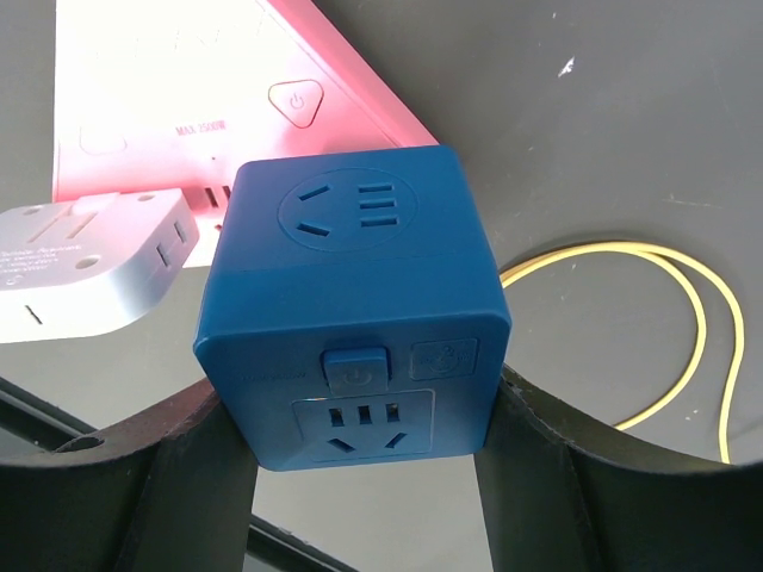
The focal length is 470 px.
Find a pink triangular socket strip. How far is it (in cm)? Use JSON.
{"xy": [179, 92], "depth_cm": 13.3}
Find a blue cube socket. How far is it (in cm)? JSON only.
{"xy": [355, 324], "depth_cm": 8.2}
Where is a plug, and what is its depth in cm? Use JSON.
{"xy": [88, 262], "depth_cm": 11.9}
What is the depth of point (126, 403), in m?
0.26
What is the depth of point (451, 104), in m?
0.17
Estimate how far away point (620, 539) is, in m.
0.06
